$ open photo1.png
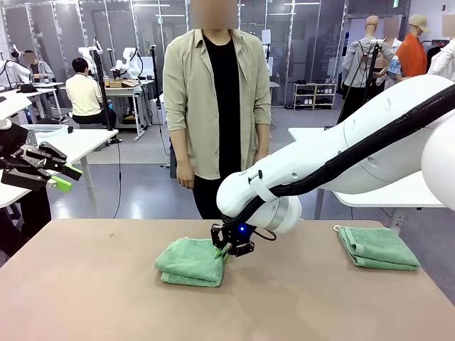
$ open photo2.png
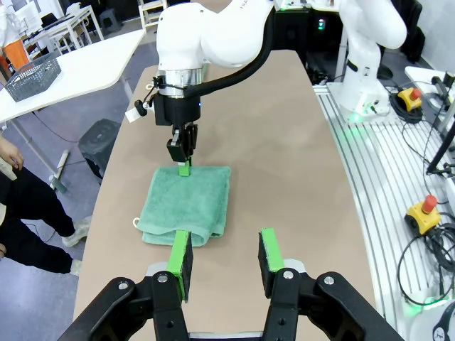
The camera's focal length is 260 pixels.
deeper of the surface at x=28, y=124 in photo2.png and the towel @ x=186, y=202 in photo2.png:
The surface at x=28, y=124 in photo2.png.
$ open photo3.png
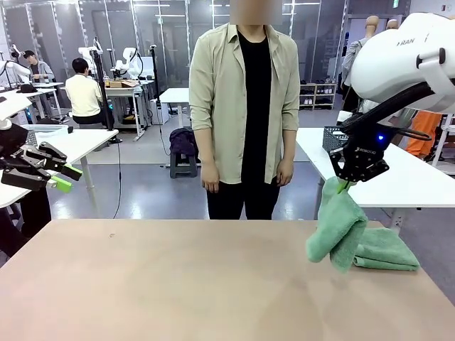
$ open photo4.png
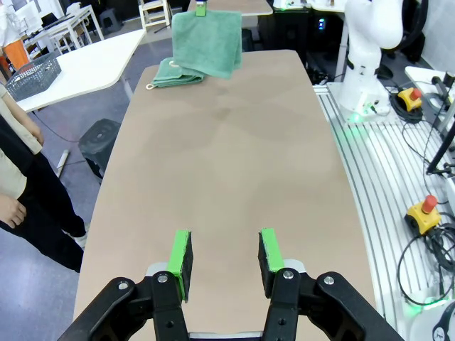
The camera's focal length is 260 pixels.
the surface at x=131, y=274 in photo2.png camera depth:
46.5 centimeters.
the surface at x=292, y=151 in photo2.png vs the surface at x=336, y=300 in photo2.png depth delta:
50.8 centimeters.
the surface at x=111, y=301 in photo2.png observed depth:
8.6 centimeters.
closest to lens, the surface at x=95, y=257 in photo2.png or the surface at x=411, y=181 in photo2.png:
The surface at x=95, y=257 in photo2.png.
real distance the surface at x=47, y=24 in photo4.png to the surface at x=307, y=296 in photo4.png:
382.4 centimeters.
